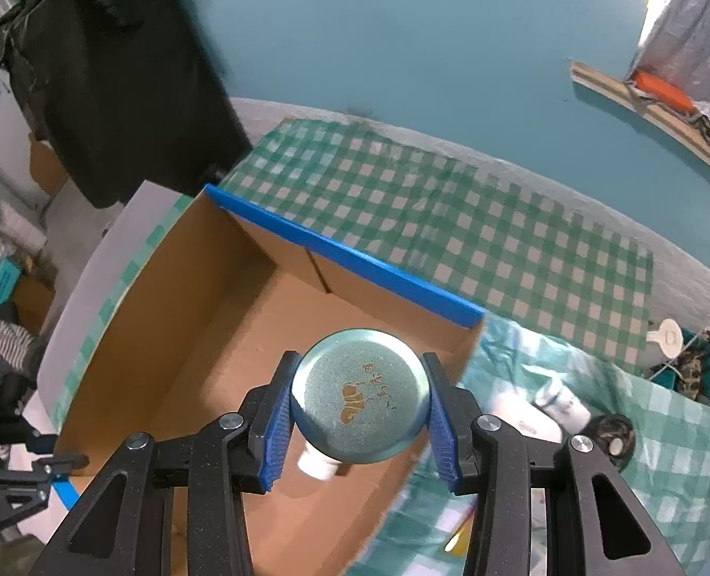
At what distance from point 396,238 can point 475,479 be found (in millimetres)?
653

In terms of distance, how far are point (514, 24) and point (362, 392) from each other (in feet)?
2.061

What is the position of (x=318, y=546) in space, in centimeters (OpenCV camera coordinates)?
(-3.2, 22.1, 20.9)

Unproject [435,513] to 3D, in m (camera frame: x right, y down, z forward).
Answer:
(0.065, 0.185, 0.212)

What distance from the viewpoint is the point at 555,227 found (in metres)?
0.649

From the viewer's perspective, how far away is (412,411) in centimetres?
9.0

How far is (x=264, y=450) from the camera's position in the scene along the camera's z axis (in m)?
0.068

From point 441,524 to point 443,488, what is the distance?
0.111 feet

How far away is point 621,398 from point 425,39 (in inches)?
26.60

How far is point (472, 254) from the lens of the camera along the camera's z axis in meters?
0.656

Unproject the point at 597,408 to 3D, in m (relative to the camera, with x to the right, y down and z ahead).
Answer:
(0.221, 0.113, 0.220)

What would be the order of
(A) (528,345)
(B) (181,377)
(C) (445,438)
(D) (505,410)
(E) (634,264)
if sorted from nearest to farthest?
1. (C) (445,438)
2. (D) (505,410)
3. (A) (528,345)
4. (B) (181,377)
5. (E) (634,264)

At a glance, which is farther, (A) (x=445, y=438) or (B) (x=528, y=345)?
(B) (x=528, y=345)

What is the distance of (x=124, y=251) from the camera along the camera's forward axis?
0.362 meters

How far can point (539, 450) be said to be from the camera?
0.216ft

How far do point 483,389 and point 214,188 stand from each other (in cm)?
27.0

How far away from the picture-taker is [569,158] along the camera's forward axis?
21.89 inches

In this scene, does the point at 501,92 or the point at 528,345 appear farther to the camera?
the point at 501,92

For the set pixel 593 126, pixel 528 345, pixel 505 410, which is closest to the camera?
pixel 505 410

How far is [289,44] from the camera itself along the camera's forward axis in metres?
0.646

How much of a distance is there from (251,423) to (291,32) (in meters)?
0.859

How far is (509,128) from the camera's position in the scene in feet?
1.930

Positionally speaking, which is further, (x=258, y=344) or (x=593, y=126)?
(x=593, y=126)
